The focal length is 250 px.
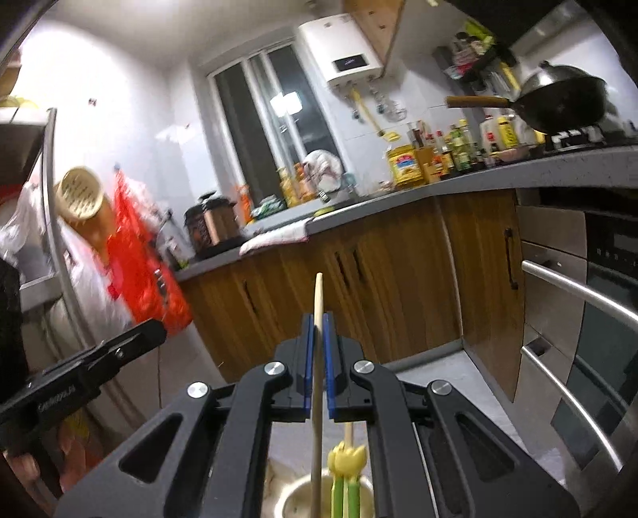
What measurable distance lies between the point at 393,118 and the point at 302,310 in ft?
4.037

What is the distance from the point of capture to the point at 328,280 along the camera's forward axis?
96.2cm

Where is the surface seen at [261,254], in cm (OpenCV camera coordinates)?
(-21.9, -2.9, 96.8)

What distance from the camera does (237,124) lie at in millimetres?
1535

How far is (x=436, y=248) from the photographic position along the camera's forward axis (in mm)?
890

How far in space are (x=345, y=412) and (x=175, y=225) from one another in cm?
134.3

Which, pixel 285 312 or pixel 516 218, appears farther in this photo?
pixel 285 312

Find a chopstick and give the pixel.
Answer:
(318, 303)

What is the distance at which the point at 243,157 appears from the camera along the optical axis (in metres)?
1.587

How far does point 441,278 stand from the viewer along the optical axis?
0.915 metres

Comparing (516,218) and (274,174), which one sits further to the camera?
(274,174)

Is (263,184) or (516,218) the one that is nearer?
(516,218)

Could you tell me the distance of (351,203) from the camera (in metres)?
1.272

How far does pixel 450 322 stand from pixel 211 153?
5.364 ft

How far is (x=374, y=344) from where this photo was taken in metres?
1.009

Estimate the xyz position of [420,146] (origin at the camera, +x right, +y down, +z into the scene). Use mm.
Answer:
(564, -626, 1138)

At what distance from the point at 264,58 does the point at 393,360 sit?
219.9 cm

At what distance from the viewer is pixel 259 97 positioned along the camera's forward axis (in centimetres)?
147.8
